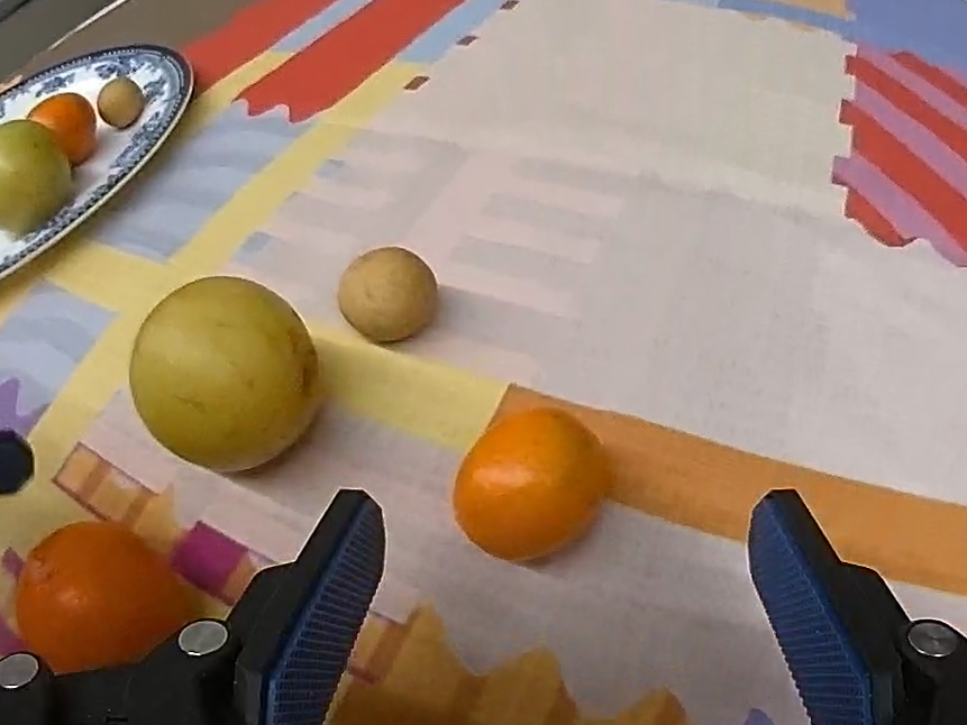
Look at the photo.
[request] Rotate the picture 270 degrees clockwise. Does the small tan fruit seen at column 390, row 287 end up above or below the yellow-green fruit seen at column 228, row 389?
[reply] Above.
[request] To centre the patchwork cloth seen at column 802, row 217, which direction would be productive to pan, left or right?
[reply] Right.
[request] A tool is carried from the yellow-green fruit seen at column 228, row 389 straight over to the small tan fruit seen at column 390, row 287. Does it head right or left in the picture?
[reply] Right.
